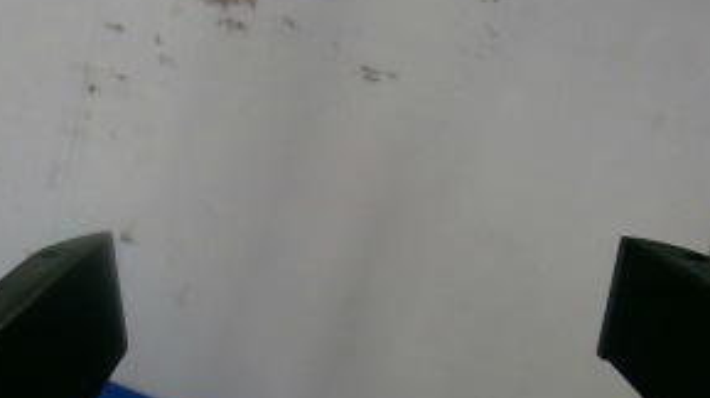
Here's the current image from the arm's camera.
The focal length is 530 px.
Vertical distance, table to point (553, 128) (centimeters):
0.0
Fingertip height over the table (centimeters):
13.6
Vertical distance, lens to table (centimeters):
24.7
